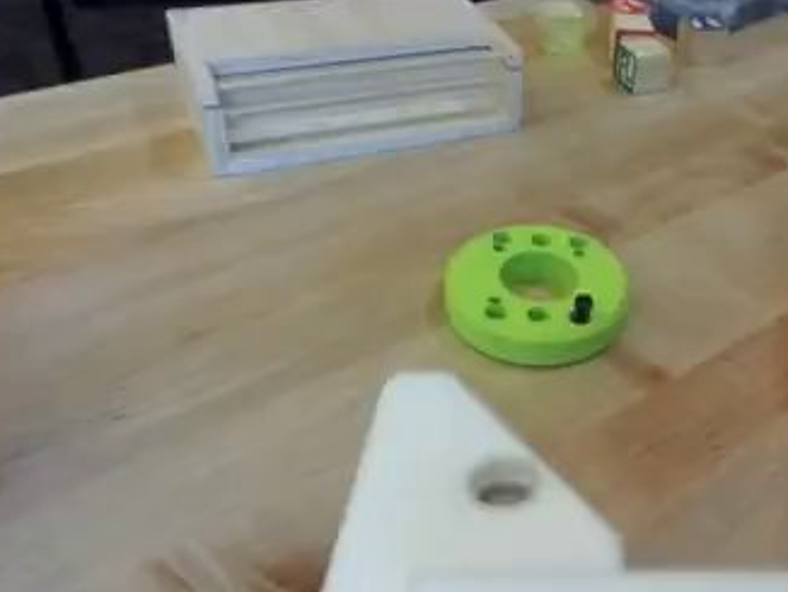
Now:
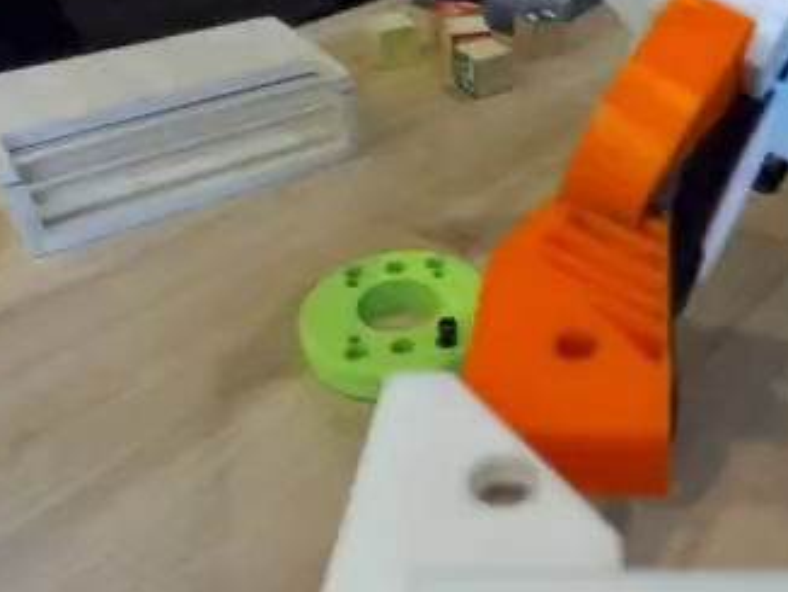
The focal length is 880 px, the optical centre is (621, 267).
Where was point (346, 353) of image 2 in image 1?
[486, 312]
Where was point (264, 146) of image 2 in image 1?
[433, 108]
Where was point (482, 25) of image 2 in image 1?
[647, 24]
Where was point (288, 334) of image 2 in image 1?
[434, 285]
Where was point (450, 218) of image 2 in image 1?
[597, 204]
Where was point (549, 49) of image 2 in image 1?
[709, 58]
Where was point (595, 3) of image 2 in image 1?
[757, 20]
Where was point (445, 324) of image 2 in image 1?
[581, 301]
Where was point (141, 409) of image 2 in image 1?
[294, 329]
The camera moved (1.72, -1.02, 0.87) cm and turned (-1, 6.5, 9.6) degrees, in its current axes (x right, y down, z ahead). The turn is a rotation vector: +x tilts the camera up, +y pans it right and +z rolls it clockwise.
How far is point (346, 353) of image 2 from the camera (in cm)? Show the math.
Same point in image 1: (486, 312)
Lens distortion: small
Without the rotation = (486, 312) rotated by (1, -6.5, -9.6) degrees = (391, 328)
Parallax in x = 391 - 346 = 45 px
Pixels from centre = 391 - 621 = -230 px
Depth = (focal length * move right - pixels from centre * move ahead) / parallax = (880 * 1.72 - (-230) * 0.87) / 45 = (1513.6 - (-200.1)) / 45 = 1713.7 / 45 = 38.1 cm
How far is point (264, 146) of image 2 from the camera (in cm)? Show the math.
Same point in image 1: (433, 108)
Lens distortion: small
Without the rotation = (433, 108) rotated by (1, -6.5, -9.6) degrees = (299, 130)
Parallax in x = 299 - 264 = 35 px
Pixels from centre = 299 - 621 = -322 px
Depth = (focal length * move right - pixels from centre * move ahead) / parallax = (880 * 1.72 - (-322) * 0.87) / 35 = (1513.6 - (-280.14)) / 35 = 1793.74 / 35 = 51.2 cm
